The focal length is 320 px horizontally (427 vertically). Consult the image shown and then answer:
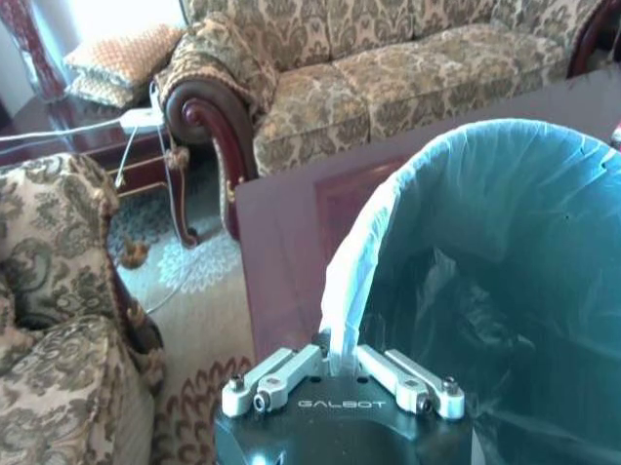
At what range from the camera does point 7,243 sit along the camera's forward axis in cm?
77.6

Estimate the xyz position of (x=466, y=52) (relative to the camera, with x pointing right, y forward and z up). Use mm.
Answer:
(830, 1669, 722)

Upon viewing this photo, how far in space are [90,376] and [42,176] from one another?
42.3 centimetres

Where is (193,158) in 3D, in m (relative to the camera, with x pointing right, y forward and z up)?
(-0.549, 1.508, 0.264)

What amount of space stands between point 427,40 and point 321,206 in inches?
56.86

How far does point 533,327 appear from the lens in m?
0.299

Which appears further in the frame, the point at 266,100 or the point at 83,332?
the point at 266,100

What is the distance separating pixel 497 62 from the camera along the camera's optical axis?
1.546 meters

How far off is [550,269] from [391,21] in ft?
6.136

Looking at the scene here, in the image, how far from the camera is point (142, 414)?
3.176ft

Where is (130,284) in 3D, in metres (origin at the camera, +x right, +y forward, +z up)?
(-0.874, 1.550, -0.188)

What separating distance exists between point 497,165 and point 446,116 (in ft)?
4.640

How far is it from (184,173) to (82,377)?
86.2 centimetres

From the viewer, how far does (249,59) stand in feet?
4.716

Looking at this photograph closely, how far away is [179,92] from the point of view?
1.259 meters

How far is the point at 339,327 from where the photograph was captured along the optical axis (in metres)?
0.197

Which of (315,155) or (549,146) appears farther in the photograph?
(315,155)

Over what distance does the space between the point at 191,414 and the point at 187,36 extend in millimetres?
1180

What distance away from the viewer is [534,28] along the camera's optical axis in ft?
5.653

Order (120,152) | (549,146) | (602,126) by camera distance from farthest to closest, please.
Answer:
(120,152) → (602,126) → (549,146)

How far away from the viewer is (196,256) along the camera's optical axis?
5.286ft

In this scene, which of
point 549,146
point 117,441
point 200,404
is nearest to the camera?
point 549,146
